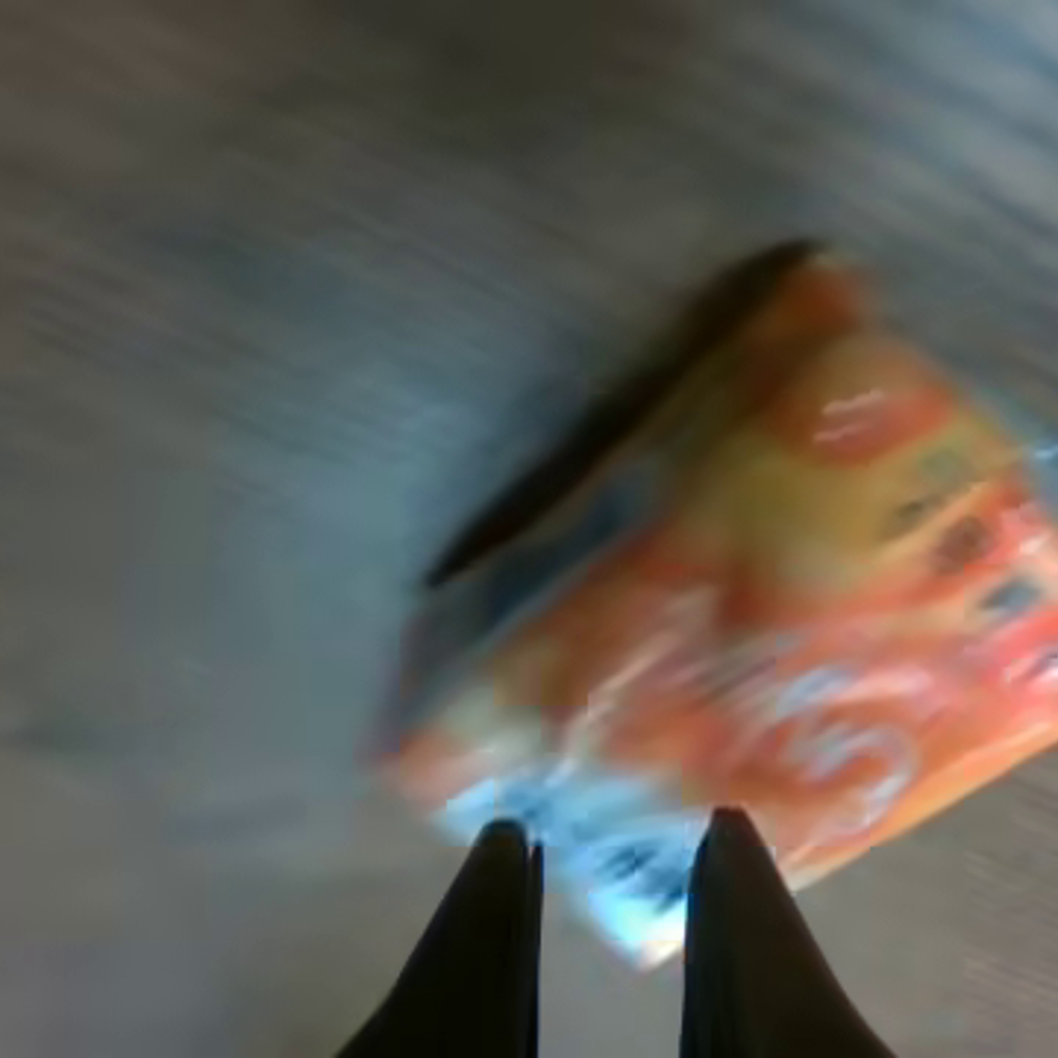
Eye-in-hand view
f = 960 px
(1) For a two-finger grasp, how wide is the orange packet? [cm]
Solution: ~6.6 cm.
